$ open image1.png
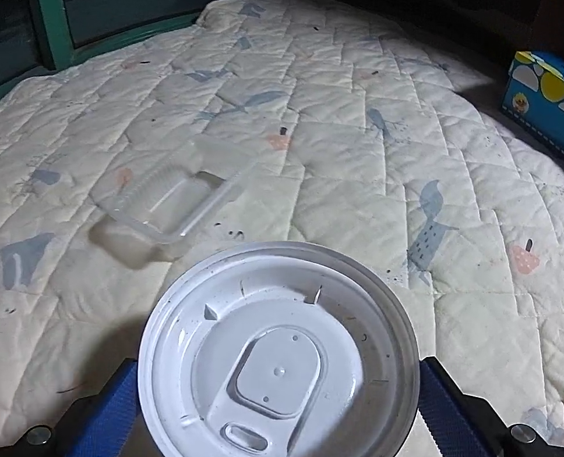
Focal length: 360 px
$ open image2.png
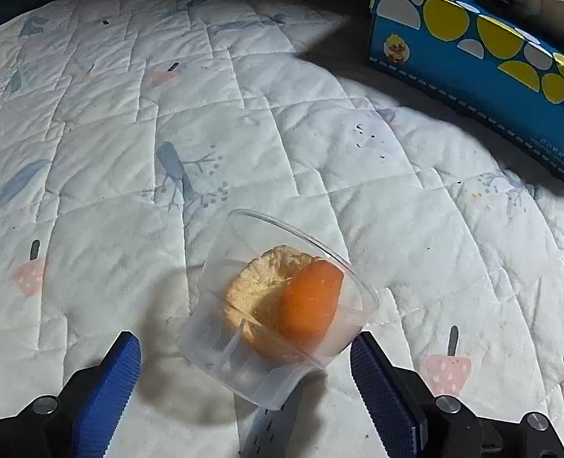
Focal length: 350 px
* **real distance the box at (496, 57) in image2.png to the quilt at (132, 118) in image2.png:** 26.3 cm.
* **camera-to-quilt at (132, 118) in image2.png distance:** 21.5 cm.
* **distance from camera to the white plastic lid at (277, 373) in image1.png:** 11.4 cm.
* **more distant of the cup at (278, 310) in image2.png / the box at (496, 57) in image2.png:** The box.
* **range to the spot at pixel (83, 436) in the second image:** 5.9 cm.
